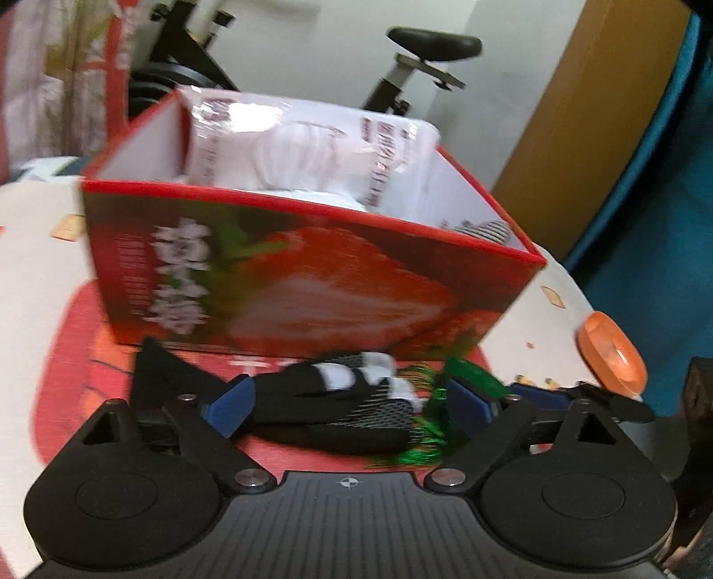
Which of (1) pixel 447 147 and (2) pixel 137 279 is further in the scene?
(1) pixel 447 147

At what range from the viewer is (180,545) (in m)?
0.038

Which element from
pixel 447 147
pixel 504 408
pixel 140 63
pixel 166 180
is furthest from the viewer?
pixel 447 147

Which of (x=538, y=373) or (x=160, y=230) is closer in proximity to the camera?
(x=160, y=230)

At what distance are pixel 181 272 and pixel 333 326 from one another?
10.5 centimetres

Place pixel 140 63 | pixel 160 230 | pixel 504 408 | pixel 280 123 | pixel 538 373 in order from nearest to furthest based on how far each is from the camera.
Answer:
pixel 504 408
pixel 160 230
pixel 280 123
pixel 538 373
pixel 140 63

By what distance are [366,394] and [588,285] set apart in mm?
856

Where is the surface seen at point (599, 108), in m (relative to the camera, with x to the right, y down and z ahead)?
(0.543, -0.422, 0.483)

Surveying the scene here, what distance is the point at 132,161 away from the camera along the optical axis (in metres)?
0.174

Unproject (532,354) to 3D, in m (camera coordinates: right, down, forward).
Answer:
(0.214, 0.063, 0.349)

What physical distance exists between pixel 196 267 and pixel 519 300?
1.343 ft

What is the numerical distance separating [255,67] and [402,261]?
1.038 m

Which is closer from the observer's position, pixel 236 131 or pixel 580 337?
pixel 236 131

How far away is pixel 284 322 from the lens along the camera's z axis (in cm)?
21.2

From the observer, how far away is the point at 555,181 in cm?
62.4

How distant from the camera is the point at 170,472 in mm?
55

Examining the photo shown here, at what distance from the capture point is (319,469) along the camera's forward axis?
0.635 feet

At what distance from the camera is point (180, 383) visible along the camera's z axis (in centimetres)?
16.8

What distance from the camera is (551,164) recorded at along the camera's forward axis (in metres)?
0.590

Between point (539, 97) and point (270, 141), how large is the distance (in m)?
0.636

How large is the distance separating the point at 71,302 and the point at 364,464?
0.860 feet

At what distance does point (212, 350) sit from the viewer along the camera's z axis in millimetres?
221

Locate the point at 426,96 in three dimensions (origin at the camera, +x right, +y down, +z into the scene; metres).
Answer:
(0.271, -0.736, 1.011)
